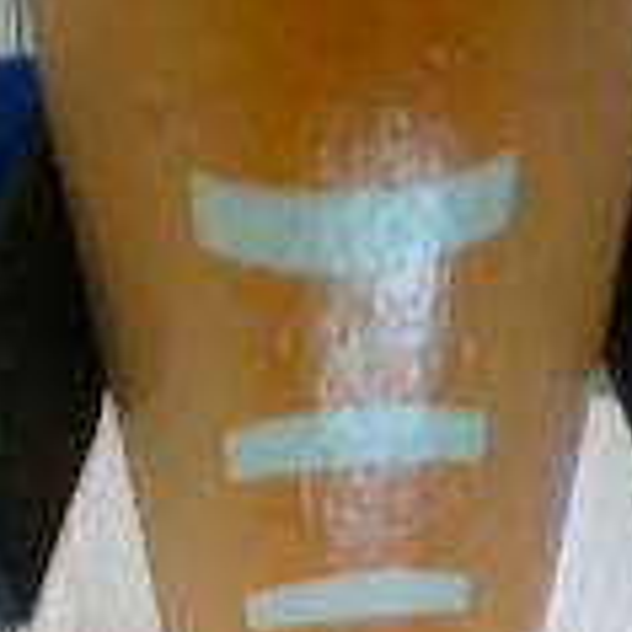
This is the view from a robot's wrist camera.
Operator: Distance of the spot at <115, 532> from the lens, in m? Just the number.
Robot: 0.310
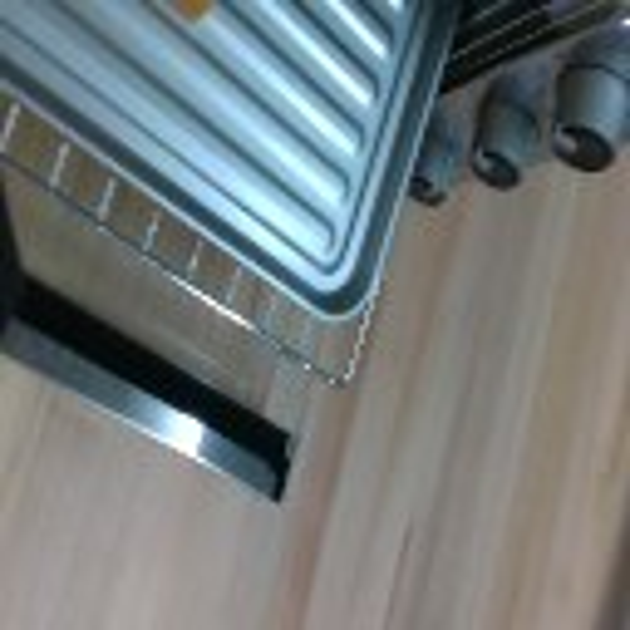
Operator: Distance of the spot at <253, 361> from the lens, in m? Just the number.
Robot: 0.394
